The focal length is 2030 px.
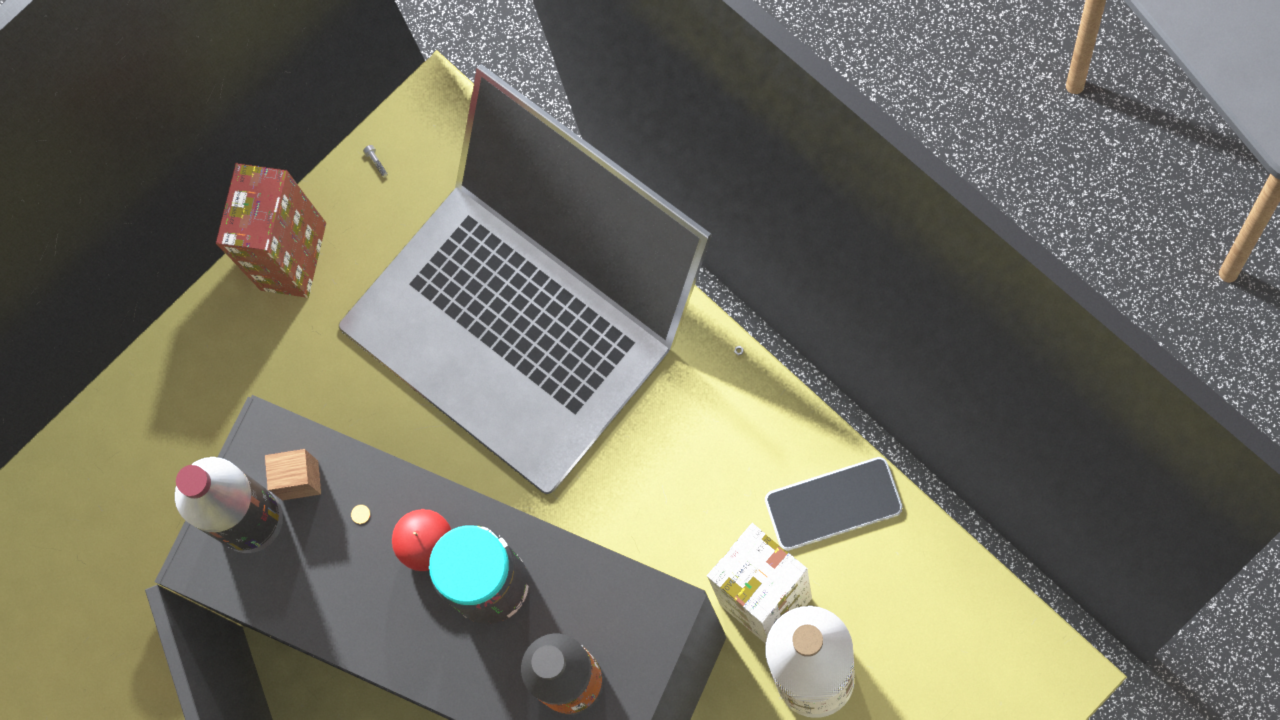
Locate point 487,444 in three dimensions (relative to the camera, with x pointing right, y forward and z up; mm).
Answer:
(-178, 2370, -99)

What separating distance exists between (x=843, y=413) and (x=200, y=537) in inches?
49.40

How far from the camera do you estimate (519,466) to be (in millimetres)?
2358

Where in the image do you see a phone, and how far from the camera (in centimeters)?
(833, 503), 231.1 centimeters

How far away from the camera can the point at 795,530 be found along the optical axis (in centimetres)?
230.7

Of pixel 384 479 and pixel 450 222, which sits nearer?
pixel 384 479

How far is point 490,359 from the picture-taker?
2398mm

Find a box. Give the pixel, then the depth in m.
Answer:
(759, 582), 2.109 m

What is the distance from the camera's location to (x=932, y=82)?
3.201m

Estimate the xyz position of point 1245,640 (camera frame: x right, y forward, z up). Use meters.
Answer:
(0.871, 2.917, -0.403)

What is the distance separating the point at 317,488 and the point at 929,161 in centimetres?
69.6

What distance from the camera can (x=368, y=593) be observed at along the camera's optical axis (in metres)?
2.042

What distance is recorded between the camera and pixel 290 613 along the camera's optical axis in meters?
2.045

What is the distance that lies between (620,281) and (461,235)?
0.713 feet

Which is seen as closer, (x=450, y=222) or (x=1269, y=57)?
(x=450, y=222)

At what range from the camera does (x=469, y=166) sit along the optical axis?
7.939 ft

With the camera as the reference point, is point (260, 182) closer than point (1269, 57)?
Yes

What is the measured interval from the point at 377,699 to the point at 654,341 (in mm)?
522

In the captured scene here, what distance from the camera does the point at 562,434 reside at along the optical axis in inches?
93.05
